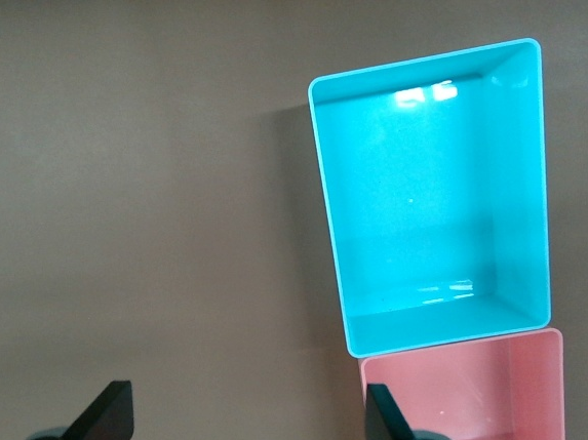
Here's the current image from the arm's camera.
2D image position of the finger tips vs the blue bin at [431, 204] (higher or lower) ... lower
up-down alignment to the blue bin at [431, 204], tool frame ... up by 2.9 in
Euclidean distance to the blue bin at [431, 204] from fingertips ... 17.6 in
